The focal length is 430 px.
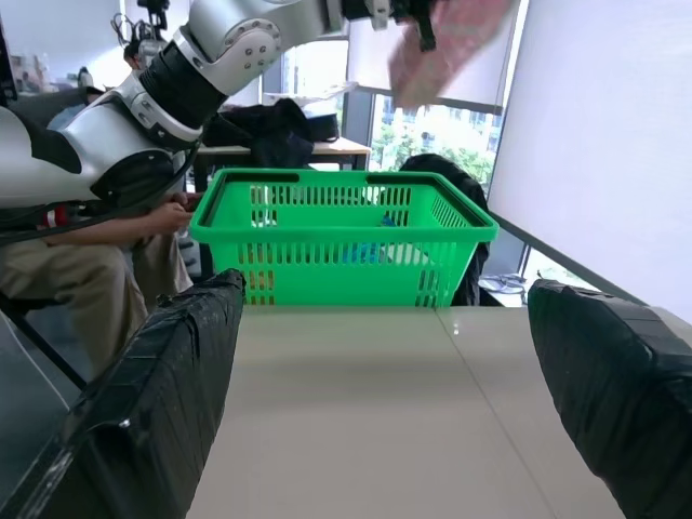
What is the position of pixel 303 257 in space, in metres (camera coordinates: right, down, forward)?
(-0.046, 0.000, 0.559)

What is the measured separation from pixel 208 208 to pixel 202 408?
0.547 meters

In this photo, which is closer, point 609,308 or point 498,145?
point 609,308

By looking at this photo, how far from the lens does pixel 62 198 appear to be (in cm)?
30.1

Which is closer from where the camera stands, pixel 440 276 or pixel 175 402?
pixel 175 402

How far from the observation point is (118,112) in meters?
0.311

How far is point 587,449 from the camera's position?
0.076m

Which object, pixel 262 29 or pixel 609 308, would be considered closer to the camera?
pixel 609 308

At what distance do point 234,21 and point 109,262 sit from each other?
2.981ft

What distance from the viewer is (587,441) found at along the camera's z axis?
0.251ft

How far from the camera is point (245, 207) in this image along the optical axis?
79.7 centimetres

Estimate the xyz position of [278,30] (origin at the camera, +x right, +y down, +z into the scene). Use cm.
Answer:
(-4.0, -15.0, 27.9)

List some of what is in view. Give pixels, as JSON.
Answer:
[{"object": "basket", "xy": [346, 244]}]

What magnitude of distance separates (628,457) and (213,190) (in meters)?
0.642

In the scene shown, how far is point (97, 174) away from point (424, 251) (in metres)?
0.396

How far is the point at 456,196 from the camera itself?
0.695m

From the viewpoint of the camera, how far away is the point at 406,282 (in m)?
0.588

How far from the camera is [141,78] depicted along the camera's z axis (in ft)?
1.006
